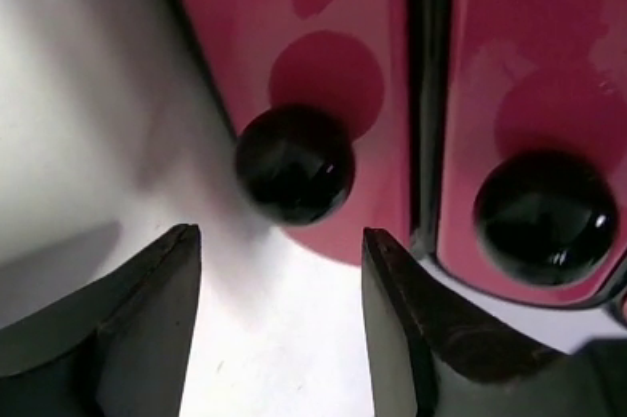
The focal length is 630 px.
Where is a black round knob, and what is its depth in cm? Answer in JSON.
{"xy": [546, 218], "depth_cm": 13.1}
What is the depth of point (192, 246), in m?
0.143
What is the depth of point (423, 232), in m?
0.198
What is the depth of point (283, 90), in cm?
15.2
